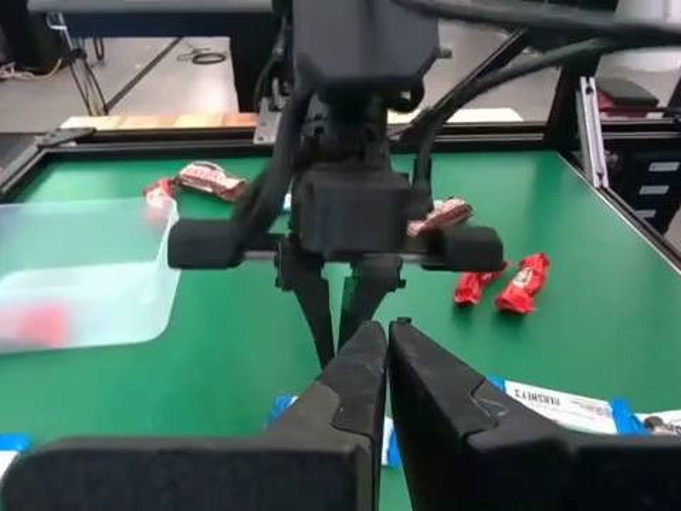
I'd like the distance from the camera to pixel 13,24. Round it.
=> approximately 342 centimetres
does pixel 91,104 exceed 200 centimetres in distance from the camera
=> nope
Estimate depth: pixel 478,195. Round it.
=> approximately 55 centimetres
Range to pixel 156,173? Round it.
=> approximately 59 centimetres
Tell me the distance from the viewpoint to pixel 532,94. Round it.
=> approximately 316 centimetres
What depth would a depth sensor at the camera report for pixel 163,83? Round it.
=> approximately 347 centimetres
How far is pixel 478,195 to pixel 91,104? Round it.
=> approximately 92 centimetres
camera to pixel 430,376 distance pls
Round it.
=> approximately 8 centimetres
